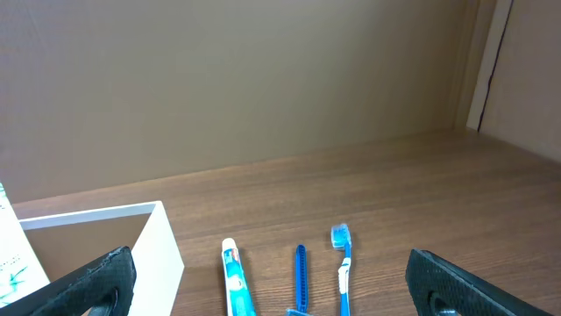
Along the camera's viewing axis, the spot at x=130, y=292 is 9 centimeters out.
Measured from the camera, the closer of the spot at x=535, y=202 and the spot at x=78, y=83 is the spot at x=535, y=202.
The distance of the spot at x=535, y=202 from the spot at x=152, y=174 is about 67 centimeters.
